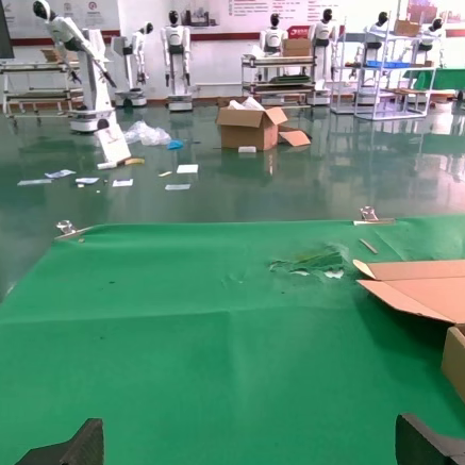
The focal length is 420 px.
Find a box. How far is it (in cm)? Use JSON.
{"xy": [294, 47], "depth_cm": 486.2}
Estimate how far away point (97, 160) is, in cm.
382.4
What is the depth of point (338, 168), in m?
3.492
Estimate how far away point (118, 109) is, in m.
5.457
